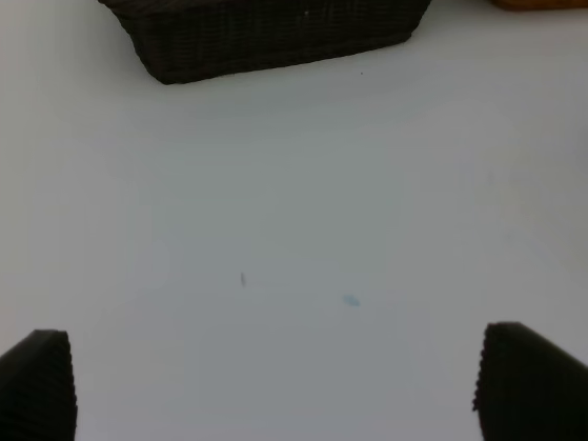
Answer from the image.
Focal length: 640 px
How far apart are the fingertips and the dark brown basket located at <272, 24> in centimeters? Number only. 39.9
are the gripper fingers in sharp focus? no, the dark fingers at the bottom corners look soft and blurry.
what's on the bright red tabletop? the tabletop is actually white
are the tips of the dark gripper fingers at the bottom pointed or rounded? rounded
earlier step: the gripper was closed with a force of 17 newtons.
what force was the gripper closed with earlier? it was closed with a force of 17 newtons.
